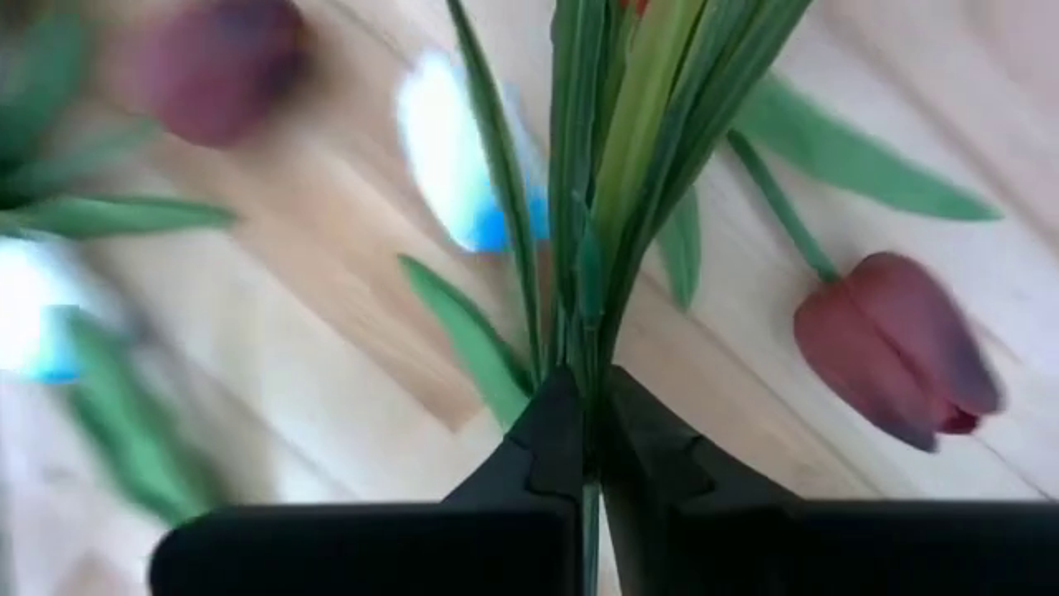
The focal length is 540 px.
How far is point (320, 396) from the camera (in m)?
0.178
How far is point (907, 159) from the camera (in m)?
0.140
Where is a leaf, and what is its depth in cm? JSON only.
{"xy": [829, 149], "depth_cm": 14.1}
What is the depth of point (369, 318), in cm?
17.0
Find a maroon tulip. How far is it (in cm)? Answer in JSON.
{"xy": [887, 346], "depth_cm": 11.7}
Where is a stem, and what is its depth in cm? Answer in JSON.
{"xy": [814, 255], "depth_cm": 14.8}
